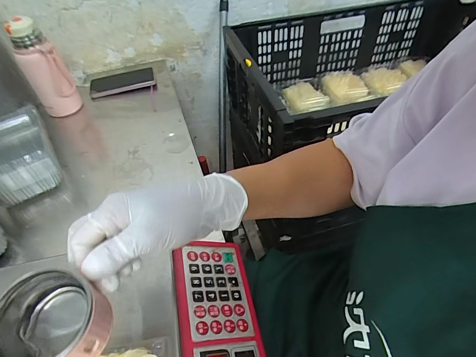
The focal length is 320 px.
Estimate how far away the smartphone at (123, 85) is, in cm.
80.3
